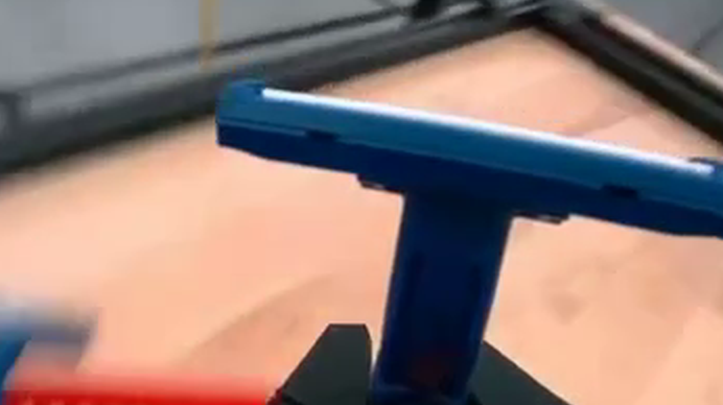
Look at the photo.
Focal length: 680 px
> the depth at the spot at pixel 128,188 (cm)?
30.8 centimetres
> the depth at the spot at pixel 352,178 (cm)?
36.9 centimetres
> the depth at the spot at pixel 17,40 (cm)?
184.2 centimetres
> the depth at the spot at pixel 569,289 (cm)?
35.8 centimetres
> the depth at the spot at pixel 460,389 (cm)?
7.6 centimetres
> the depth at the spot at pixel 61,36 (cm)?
191.6 centimetres
